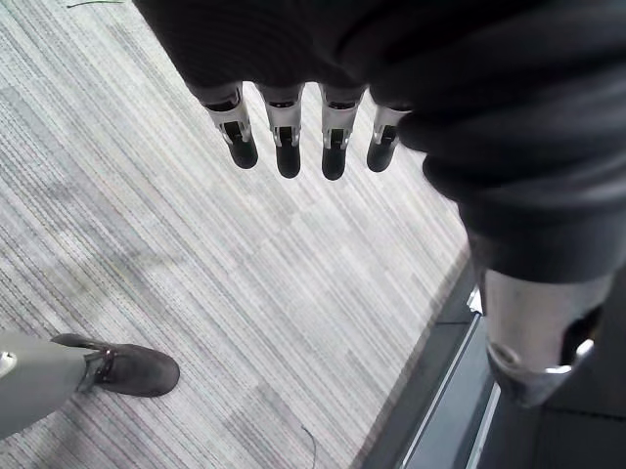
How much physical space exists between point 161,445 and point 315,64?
0.56 metres

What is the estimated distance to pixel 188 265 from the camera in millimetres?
535

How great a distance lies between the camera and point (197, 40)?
7.5cm

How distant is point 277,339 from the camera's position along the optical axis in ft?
1.88

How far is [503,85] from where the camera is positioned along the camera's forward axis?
49 millimetres

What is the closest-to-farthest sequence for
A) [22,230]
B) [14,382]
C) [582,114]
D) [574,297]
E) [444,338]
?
[582,114] → [574,297] → [14,382] → [22,230] → [444,338]

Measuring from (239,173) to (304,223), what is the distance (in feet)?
0.57

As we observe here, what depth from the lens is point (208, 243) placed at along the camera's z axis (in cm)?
56.3

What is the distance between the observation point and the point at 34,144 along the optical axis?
1.548 ft

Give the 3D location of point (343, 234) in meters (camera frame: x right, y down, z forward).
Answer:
(0.050, -0.021, 0.716)

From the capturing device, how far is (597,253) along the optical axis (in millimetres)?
62

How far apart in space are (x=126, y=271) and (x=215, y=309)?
0.15 metres

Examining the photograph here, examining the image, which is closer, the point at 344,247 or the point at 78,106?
the point at 78,106

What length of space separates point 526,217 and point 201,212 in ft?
1.91

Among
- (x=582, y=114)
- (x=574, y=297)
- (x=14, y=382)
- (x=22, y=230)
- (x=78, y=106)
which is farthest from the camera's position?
(x=78, y=106)

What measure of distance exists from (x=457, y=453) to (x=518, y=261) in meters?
0.62

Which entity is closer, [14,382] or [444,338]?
[14,382]

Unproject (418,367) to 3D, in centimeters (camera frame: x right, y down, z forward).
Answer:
(21.7, 28.6, 68.6)

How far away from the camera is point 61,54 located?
1.710 feet

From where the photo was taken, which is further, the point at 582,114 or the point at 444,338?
the point at 444,338

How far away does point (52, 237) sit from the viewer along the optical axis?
453 millimetres

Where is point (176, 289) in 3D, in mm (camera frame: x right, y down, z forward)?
(-253, 81, 515)

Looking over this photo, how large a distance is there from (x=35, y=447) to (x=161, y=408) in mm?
153
